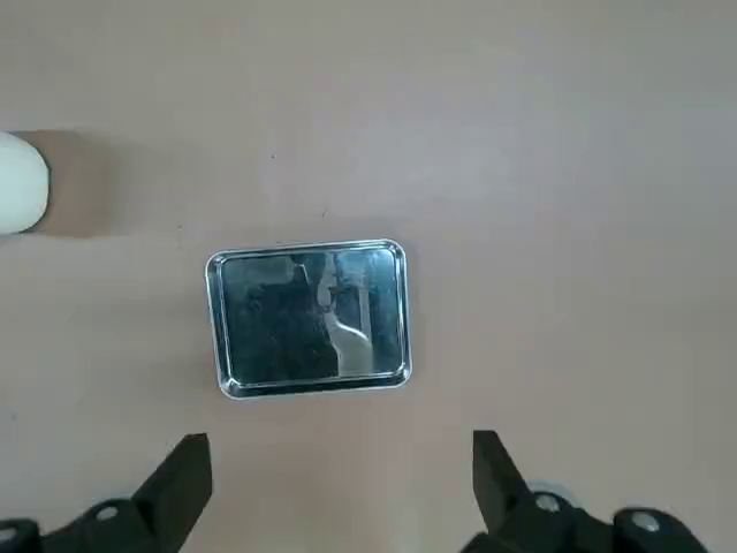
Question: Where along the depth axis is the metal tray, counting from the camera? No need to be exact.
Answer: 24 inches

Question: Check whether the metal tray measures more than 20 inches from side to side.
Answer: no

